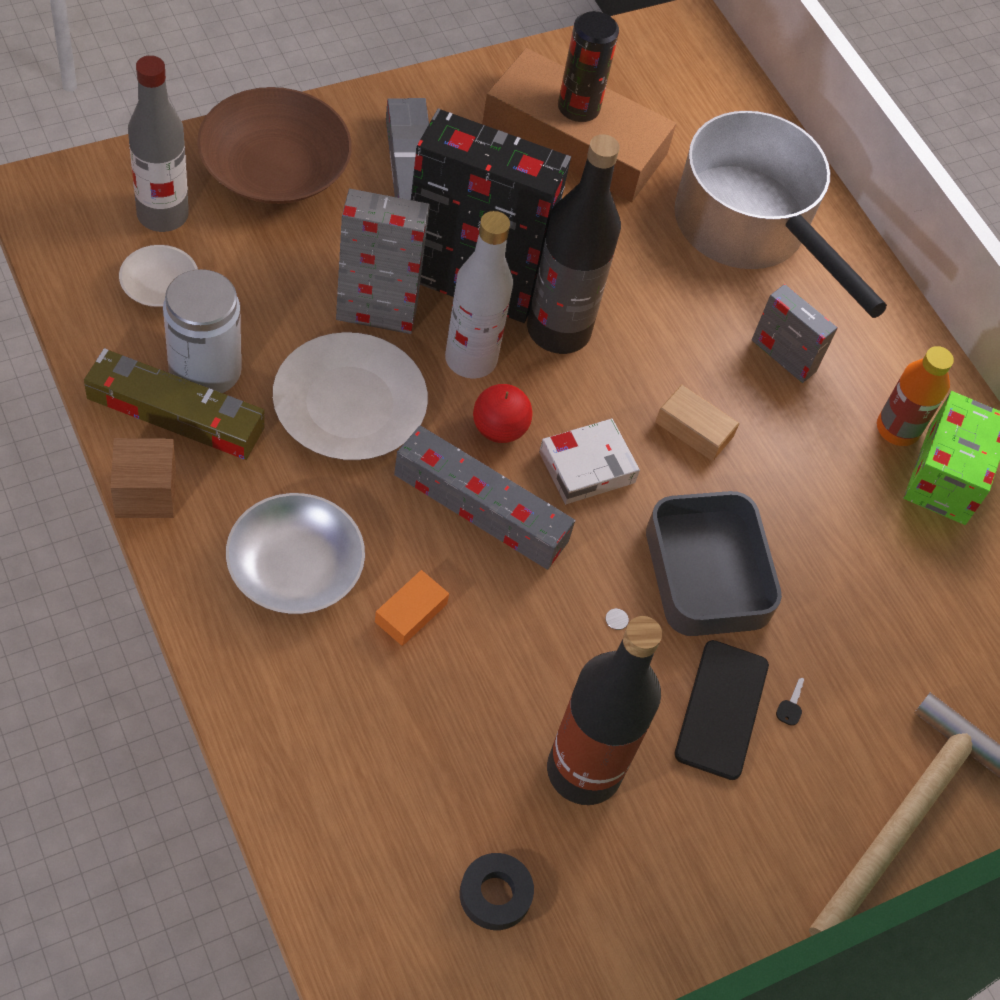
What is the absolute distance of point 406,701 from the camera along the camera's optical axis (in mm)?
1623

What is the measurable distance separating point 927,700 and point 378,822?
1.877 ft

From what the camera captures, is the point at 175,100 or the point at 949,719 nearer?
the point at 949,719

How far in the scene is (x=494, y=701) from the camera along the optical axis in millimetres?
1635

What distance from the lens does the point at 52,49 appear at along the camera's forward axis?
3270mm

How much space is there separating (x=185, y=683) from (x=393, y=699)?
0.673 ft

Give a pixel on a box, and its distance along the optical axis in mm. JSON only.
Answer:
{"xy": [380, 260], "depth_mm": 1756}

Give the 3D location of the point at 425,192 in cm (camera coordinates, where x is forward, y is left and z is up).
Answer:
(176.6, 8.1, 33.3)

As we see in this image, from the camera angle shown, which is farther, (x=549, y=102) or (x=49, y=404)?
(x=49, y=404)

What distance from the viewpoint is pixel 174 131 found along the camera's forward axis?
1.776 metres

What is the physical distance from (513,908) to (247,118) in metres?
1.012

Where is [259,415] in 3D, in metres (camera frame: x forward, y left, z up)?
(1.732, 0.255, 0.090)

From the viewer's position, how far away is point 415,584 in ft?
5.465

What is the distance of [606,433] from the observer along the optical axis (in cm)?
178.6

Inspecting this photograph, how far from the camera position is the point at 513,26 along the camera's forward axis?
136.31 inches

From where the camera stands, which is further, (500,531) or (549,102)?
(549,102)

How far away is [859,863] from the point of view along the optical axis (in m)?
1.572

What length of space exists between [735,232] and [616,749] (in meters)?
0.721

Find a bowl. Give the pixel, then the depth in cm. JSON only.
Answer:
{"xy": [274, 144], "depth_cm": 197.7}
